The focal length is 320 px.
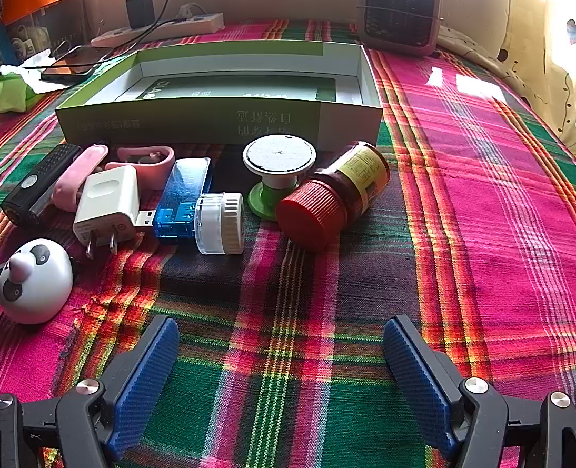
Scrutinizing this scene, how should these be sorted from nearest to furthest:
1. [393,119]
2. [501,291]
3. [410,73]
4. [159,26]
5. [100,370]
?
[100,370] < [501,291] < [393,119] < [410,73] < [159,26]

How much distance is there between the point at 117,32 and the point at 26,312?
0.585m

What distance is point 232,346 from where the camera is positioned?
0.118 meters

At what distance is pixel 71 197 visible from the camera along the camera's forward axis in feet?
0.496

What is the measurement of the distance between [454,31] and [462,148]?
1.464ft

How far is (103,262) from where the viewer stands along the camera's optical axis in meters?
0.141

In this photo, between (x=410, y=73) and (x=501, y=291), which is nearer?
(x=501, y=291)

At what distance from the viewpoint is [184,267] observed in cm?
13.8

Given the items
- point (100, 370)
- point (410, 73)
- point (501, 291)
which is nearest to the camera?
point (100, 370)

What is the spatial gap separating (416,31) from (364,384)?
443mm

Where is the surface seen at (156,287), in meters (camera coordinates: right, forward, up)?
(-0.058, 0.134, -0.024)

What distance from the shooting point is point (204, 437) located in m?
0.093

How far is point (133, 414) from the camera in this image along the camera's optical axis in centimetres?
6.8

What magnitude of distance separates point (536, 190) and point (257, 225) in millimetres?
205

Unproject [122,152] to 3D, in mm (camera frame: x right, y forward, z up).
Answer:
(-105, 183, 52)

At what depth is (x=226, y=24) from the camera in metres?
0.517

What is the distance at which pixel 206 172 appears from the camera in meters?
0.166

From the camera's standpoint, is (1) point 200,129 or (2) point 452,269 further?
(1) point 200,129

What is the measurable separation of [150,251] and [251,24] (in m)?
0.533

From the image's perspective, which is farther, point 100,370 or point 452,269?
point 452,269

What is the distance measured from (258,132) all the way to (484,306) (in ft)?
0.534

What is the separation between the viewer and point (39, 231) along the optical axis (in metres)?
0.155

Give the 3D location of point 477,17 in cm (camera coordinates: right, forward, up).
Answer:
(37.6, 44.9, 42.6)
